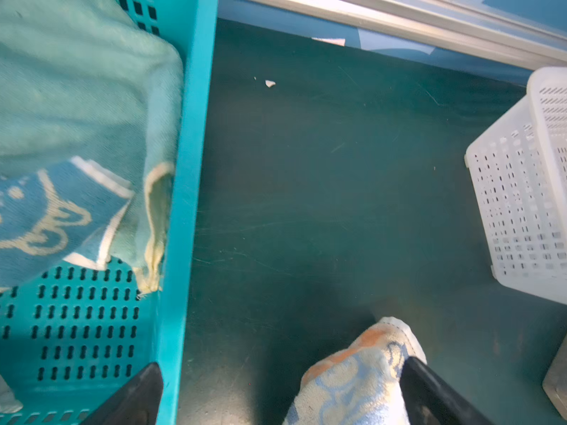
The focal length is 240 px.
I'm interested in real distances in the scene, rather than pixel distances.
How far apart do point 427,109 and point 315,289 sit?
29.0 cm

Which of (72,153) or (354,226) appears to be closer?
(72,153)

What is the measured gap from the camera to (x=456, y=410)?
0.206 ft

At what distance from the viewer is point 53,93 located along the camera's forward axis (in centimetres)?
18.0

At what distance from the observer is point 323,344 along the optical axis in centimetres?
24.6

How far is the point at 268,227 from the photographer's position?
9.99 inches

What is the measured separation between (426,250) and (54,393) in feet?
1.314

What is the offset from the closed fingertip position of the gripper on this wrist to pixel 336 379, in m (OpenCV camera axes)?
(0.045, 0.067, 0.092)

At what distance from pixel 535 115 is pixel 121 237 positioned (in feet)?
1.290

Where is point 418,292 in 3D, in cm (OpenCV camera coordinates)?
(16.8, 9.4, 29.3)

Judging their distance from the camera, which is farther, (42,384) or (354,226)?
(354,226)

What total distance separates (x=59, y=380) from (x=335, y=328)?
0.815 ft

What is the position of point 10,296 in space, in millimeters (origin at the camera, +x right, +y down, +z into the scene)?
(-216, 62, 179)

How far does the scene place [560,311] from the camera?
36.3cm

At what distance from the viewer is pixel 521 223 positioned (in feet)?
0.906

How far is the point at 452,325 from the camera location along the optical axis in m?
0.299

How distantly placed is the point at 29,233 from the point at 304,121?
256mm

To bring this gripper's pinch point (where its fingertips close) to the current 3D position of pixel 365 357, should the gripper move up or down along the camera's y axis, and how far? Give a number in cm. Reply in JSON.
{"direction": "down", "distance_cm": 5.0}

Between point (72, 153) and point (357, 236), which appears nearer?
point (72, 153)

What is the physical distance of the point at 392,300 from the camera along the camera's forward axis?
28.0 centimetres

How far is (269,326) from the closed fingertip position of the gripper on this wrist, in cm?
15.4

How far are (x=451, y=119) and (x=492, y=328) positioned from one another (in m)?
0.280

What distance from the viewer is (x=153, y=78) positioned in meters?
0.192

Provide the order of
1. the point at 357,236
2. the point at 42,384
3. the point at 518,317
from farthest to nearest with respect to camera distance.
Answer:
1. the point at 518,317
2. the point at 357,236
3. the point at 42,384

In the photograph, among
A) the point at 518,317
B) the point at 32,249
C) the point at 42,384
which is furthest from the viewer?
the point at 518,317

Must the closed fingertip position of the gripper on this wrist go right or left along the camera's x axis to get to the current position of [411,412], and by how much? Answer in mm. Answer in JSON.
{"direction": "right", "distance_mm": 48}

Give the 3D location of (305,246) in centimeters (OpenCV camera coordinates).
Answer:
(2.4, 3.7, 26.2)
